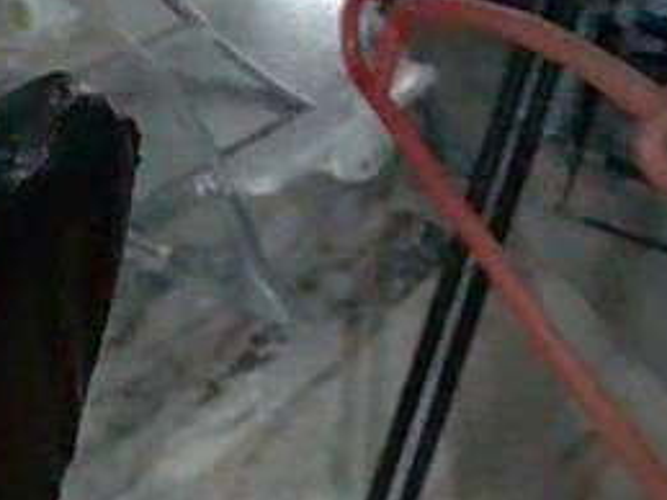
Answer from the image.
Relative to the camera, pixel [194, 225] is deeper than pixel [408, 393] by 419 millimetres.
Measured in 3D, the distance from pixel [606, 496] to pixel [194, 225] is 545 millimetres.
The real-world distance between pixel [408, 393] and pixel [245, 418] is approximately 275 millimetres.
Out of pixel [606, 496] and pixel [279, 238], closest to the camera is pixel [606, 496].
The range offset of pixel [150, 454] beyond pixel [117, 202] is 916 millimetres.
